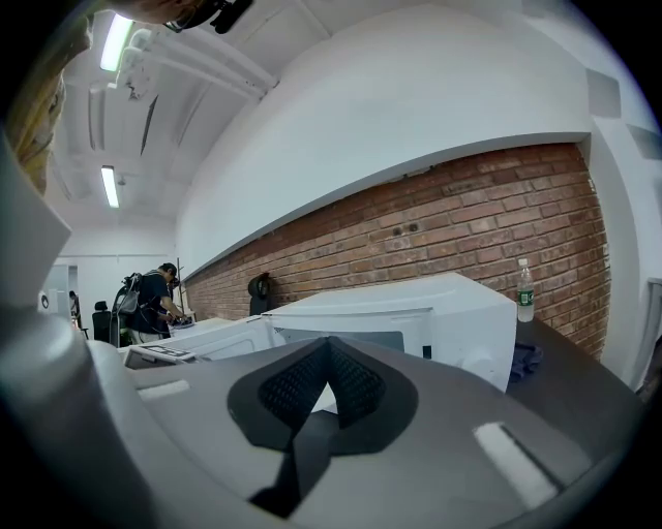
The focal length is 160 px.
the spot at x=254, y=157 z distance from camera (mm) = 983
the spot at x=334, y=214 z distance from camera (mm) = 814
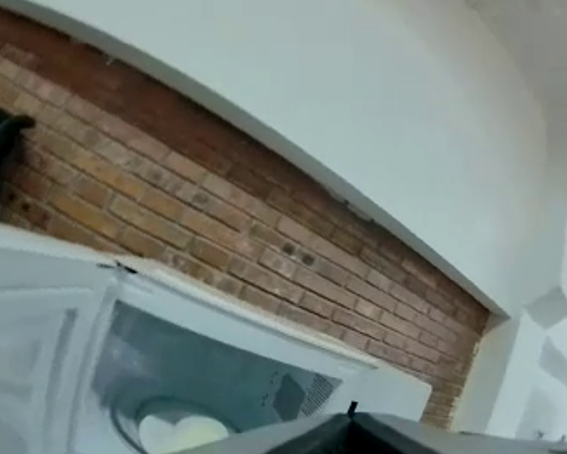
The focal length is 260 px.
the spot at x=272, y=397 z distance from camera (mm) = 447
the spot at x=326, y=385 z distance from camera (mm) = 320
